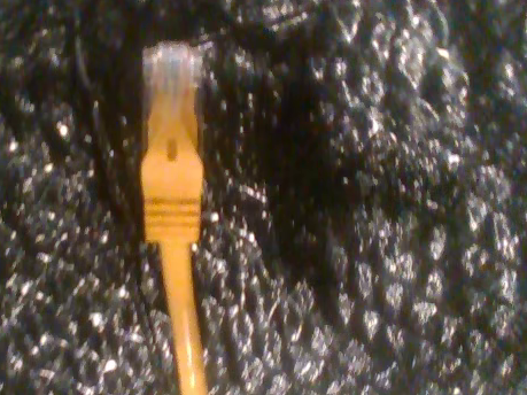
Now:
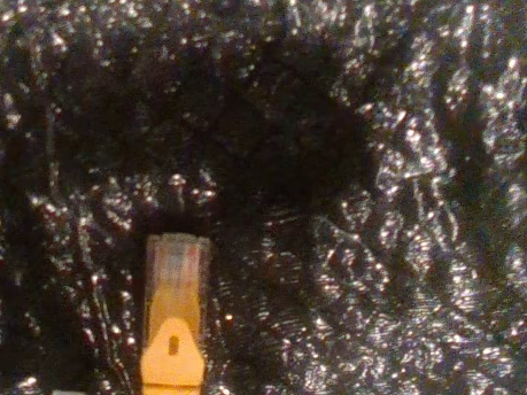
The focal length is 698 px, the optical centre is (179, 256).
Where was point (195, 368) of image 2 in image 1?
[195, 175]
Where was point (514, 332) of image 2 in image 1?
[514, 147]
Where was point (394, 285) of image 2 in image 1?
[391, 97]
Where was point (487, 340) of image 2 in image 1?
[487, 157]
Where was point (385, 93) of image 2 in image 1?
out of view
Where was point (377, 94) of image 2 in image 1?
out of view
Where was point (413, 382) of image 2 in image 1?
[416, 207]
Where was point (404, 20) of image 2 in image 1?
out of view
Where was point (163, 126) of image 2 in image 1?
out of view
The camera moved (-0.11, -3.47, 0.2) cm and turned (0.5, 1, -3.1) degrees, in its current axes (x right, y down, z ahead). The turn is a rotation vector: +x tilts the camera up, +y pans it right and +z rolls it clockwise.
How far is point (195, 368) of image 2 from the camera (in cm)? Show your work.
In image 1: (195, 175)
Lens distortion: small
Corrected for the turn = (195, 175) rotated by (-0.5, -1, 3.1) degrees = (187, 182)
Disparity in y = 182 − 368 = -186 px
Pixels from centre = 182 − 256 = -74 px
Depth = (focal length × move down − pixels from centre × move ahead) / disparity = (698 × (-3.47) − (-74) × 0.2) / (-186) = (-2422.06 − (-14.8)) / (-186) = -2407.26 / (-186) = 12.9 cm
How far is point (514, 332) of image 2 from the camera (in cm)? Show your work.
In image 1: (514, 147)
Lens distortion: small
Corrected for the turn = (514, 147) rotated by (-0.5, -1, 3.1) degrees = (504, 172)
Disparity in y = 172 − 332 = -160 px
Pixels from centre = 172 − 256 = -84 px
Depth = (focal length × move down − pixels from centre × move ahead) / disparity = (698 × (-3.47) − (-84) × 0.2) / (-160) = (-2422.06 − (-16.8)) / (-160) = -2405.26 / (-160) = 15.0 cm
